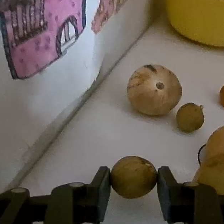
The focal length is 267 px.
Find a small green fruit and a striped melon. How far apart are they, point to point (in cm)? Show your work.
Small green fruit: at (188, 118), depth ~ 23.9 cm
Striped melon: at (154, 89), depth ~ 24.1 cm
Gap across the image ~ 4.1 cm
Depth gap = 24.1 - 23.9 = 0.2 cm
Total distance = sqrt(gap across the image**2 + depth gap**2) = sqrt(4.1**2 + 0.2**2) = 4.1 cm
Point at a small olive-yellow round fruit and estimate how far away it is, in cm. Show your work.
Pixel: (132, 172)
Opposite edges: (133, 155), (133, 198)
Span in the image = 198 - 155 = 43 px
Real span ~ 2.4 cm
Distance from the camera = focal length * real span / span in the image = 267 * 2.4 / 43 = 14.9 cm
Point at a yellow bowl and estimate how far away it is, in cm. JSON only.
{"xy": [214, 21], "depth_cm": 36.9}
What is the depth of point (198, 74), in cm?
34.7
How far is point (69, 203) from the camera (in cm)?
8.9
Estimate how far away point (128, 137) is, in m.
0.232
